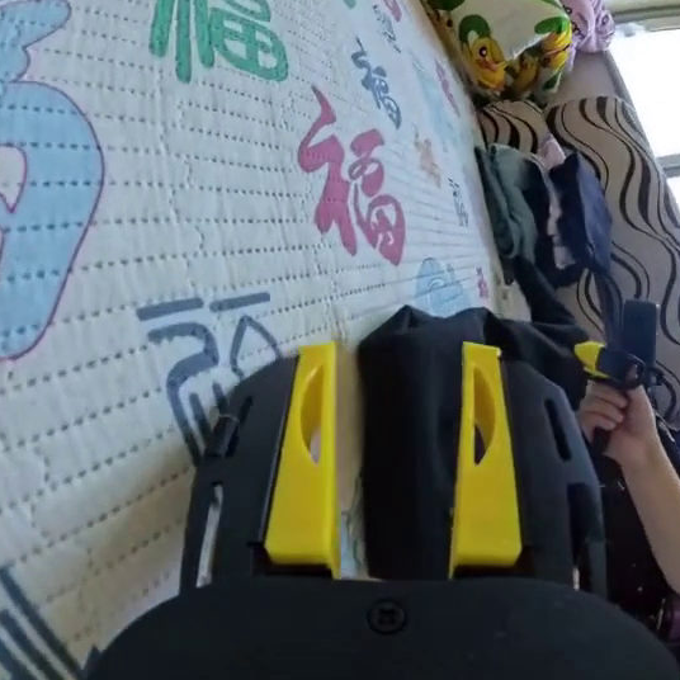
Measure pixel column 133, row 157 to pixel column 655, row 288, straight line.
A: 111.0 cm
B: 69.4 cm

A

How far back from the lens is pixel column 515, row 187?
A: 23.1 cm
B: 64.4 cm
C: 38.5 cm
D: 107.7 cm

B

Judging by depth only, is pixel column 103, row 207 nearer to the viewer than pixel column 373, row 227?
A: No
B: Yes

B

Using depth, how far is pixel column 426, row 272 from pixel column 373, row 227?
A: 12.6 cm
B: 8.5 cm

B

Measure how far pixel column 241, row 637 and pixel column 103, row 207 are from each other.
A: 6.2 cm
B: 11.9 cm

B

What's the z-distance of pixel column 426, row 272 from the camera?
A: 29.8 cm
B: 58.1 cm

A

